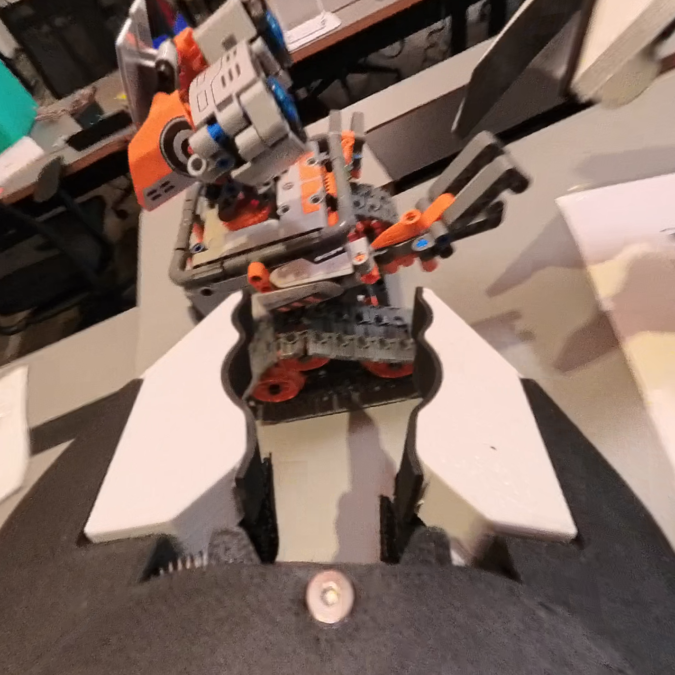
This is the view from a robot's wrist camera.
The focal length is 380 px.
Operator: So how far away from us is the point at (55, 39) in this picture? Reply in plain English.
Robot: The picture puts the point at (55, 39) at a depth of 1867 mm.
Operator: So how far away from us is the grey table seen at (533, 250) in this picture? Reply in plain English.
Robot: The picture puts the grey table seen at (533, 250) at a depth of 271 mm.
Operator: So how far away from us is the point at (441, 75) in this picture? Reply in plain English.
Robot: The picture puts the point at (441, 75) at a depth of 421 mm.
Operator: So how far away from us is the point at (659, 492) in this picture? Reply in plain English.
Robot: The picture puts the point at (659, 492) at a depth of 183 mm.
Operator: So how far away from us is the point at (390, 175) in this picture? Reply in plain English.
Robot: The picture puts the point at (390, 175) at a depth of 358 mm.
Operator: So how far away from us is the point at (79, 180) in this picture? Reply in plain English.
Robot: The picture puts the point at (79, 180) at a depth of 1459 mm.
